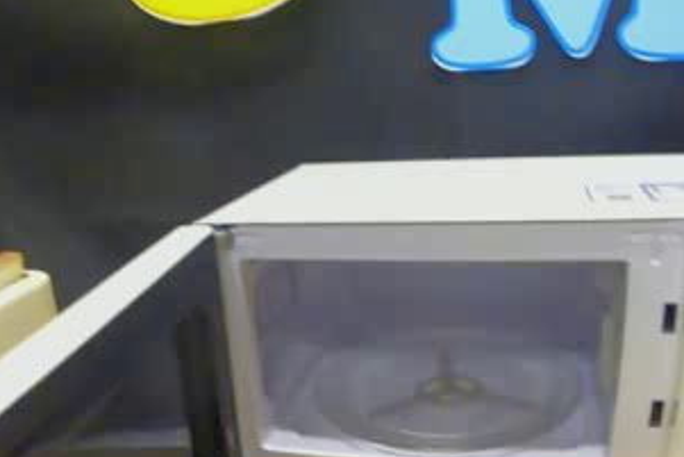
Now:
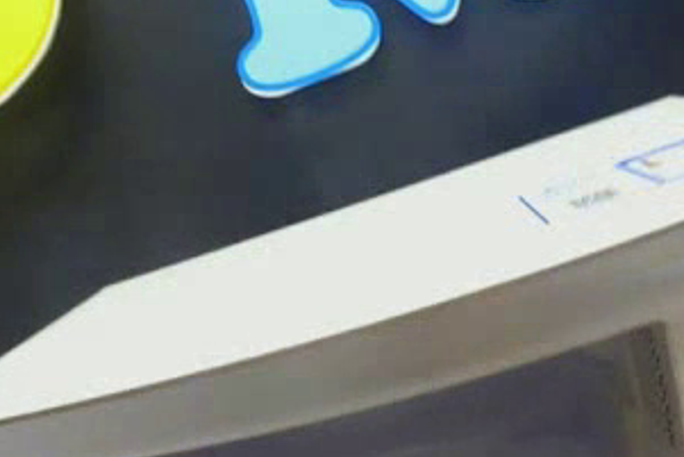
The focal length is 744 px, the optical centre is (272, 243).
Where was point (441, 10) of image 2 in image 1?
[579, 49]
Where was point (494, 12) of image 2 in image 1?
[613, 61]
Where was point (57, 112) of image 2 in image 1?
[289, 33]
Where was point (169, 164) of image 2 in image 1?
[359, 96]
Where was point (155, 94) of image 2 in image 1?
[366, 42]
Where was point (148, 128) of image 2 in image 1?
[353, 68]
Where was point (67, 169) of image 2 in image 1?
[284, 79]
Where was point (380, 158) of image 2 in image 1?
[503, 133]
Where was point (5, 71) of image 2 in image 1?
out of view
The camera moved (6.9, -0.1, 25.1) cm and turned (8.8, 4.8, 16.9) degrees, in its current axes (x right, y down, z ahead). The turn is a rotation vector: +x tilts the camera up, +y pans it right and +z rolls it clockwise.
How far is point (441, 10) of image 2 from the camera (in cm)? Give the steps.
Match in image 1: (579, 49)
Lens distortion: too large to triangulate
Depth ≈ 50.2 cm
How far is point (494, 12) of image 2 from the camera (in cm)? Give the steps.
Match in image 1: (613, 61)
Lens distortion: too large to triangulate
Depth ≈ 49.5 cm
